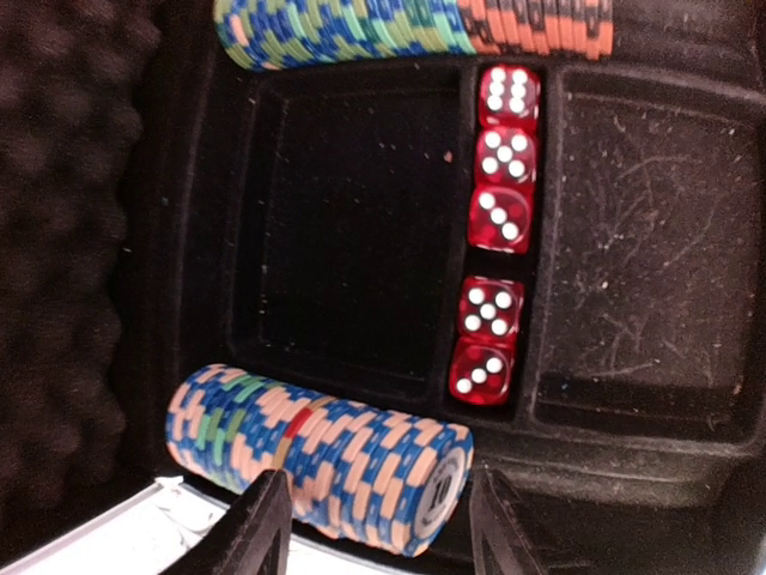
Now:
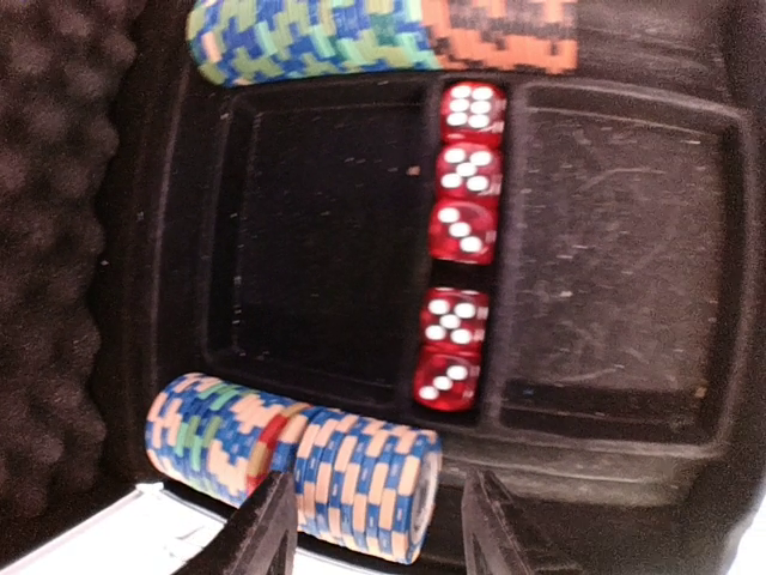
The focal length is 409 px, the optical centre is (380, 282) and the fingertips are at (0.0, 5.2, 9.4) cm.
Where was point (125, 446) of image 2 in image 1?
[144, 438]
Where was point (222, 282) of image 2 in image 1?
[247, 270]
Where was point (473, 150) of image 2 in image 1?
[511, 134]
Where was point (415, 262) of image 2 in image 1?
[450, 251]
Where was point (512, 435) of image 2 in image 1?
[548, 431]
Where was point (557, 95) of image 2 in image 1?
[594, 80]
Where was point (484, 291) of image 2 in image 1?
[521, 281]
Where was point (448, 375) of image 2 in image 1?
[485, 368]
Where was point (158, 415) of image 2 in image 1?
[179, 406]
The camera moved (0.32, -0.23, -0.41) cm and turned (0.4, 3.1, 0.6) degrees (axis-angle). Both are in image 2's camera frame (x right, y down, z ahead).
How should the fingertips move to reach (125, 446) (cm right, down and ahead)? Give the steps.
Same point in image 1: (144, 438)
Lens distortion: too large to triangulate
Estimated depth ~ 11.9 cm
Right of the camera ~ -9.2 cm
Down from the camera ~ 5.9 cm
Offset = (right, down, depth) - fingertips = (-9.2, 5.9, 11.9) - (0.0, 5.2, 9.4) = (-9.2, 0.7, 2.5) cm
Between the fingers? no
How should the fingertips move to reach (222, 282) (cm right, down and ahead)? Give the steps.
Same point in image 1: (247, 270)
Lens distortion: small
Without the rotation = (247, 270) rotated by (-0.4, -3.1, -0.6) degrees = (222, 274)
Disparity in y = 274 - 282 = -8 px, too small to triangulate
Estimated depth ~ 13.6 cm
Right of the camera ~ -5.5 cm
Down from the camera ~ 0.0 cm
Offset = (right, down, depth) - fingertips = (-5.5, 0.0, 13.6) - (0.0, 5.2, 9.4) = (-5.5, -5.2, 4.2) cm
Between the fingers? no
